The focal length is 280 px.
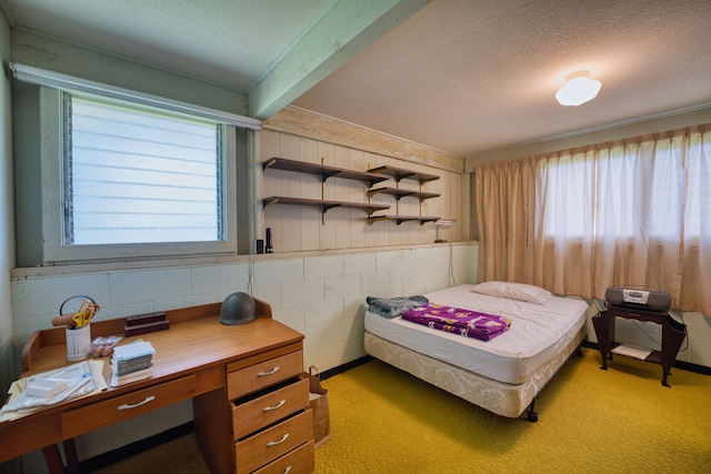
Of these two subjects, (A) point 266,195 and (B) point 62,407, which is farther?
(A) point 266,195

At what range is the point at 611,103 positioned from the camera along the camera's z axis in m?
2.51

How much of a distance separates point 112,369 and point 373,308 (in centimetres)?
195

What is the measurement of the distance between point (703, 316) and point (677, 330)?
0.52 meters

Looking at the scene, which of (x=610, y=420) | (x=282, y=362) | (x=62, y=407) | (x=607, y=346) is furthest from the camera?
(x=607, y=346)

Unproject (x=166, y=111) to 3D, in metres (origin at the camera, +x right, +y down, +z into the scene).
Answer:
(-1.25, -0.83, 1.87)

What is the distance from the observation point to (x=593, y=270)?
315 cm

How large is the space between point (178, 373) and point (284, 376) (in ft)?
1.62

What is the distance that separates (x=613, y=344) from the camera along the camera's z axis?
2.87 metres

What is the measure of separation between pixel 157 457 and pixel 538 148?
183 inches

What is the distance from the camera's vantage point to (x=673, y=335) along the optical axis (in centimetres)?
235

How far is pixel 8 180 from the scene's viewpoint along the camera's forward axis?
1399mm

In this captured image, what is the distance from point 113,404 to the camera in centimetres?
105

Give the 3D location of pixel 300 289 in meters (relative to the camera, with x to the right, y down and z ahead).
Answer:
(-0.46, 0.44, 2.40)

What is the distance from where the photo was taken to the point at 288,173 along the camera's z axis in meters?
2.49

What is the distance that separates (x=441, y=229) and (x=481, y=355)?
91.9 inches

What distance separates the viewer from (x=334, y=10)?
1.38 m

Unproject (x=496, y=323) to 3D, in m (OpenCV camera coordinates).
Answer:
(1.12, 0.69, 2.26)

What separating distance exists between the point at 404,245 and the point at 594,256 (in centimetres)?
208

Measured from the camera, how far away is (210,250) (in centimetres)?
203

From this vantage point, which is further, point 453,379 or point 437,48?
point 453,379

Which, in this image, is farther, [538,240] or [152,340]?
[538,240]

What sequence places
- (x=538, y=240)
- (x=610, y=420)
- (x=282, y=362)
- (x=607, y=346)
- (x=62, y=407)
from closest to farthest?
(x=62, y=407)
(x=282, y=362)
(x=610, y=420)
(x=607, y=346)
(x=538, y=240)
